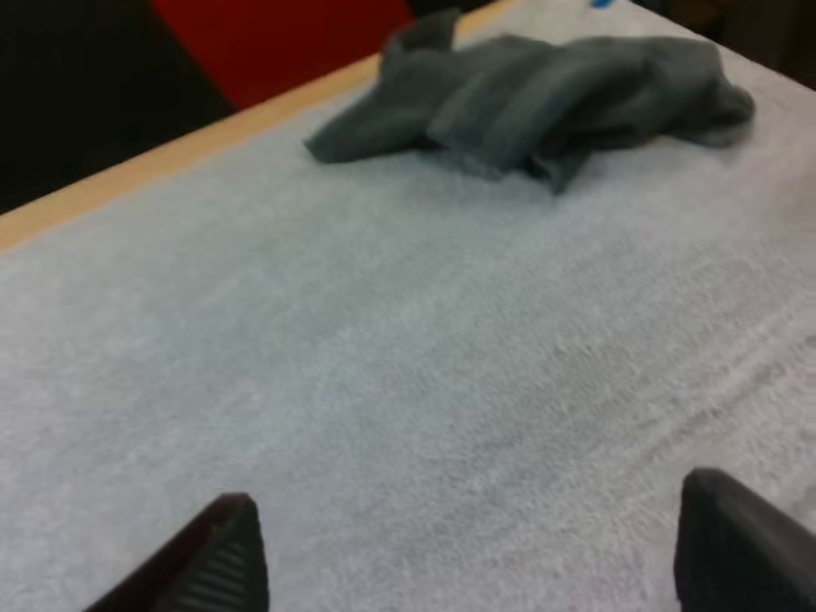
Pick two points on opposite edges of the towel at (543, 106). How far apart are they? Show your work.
Real size ≈ 28.8 cm
Edge pixels: (373, 86), (739, 129)
Size in pixels = √((739 − 373)² + (129 − 86)²) = 369 px
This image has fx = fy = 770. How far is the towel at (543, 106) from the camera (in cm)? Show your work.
Depth = focal length × real size / size in pixels = 770 × 28.8 / 369 = 60.1 cm
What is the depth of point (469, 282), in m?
0.509
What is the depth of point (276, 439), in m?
0.435
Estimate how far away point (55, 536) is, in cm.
40.8
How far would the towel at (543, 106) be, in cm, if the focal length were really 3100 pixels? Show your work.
Depth = focal length × real size / size in pixels = 3100 × 28.8 / 369 = 242.0 cm
